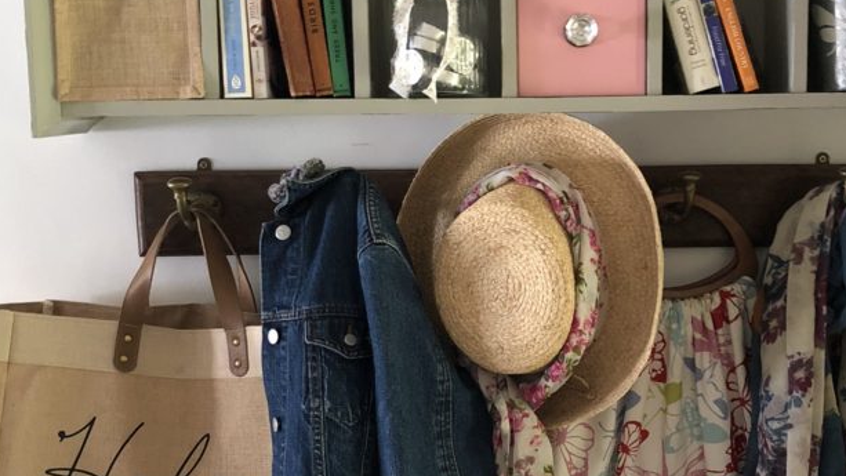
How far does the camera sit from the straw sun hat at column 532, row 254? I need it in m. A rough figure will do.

around 1.8 m

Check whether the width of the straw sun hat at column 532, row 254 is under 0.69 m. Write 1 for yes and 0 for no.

1

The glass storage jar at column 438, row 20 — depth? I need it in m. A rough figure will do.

around 1.8 m

